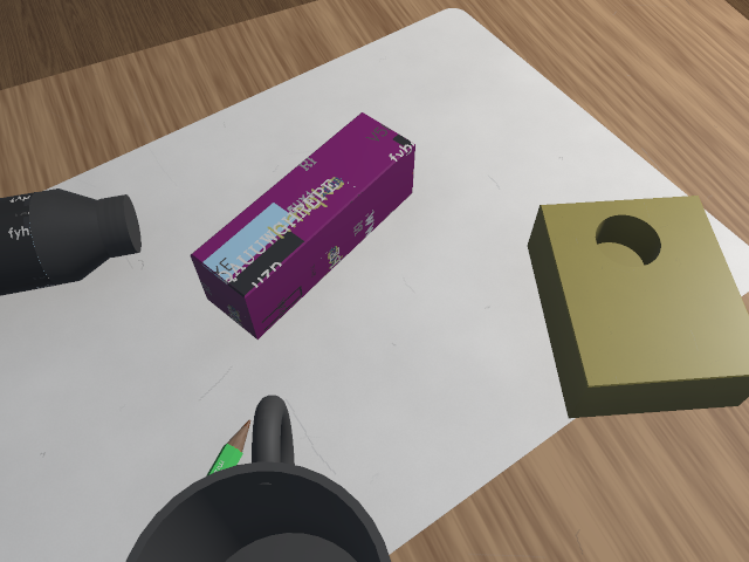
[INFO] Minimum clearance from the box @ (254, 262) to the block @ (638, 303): 3 inches
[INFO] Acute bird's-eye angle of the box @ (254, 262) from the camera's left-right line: 50 degrees
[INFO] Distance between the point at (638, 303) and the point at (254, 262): 7 inches
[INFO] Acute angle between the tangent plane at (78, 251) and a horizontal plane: 69 degrees
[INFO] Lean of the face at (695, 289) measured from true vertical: 90 degrees
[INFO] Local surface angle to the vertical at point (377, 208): 0 degrees
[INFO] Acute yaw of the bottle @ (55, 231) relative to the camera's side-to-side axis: 13 degrees
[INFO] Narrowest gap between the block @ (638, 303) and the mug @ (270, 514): 4 inches
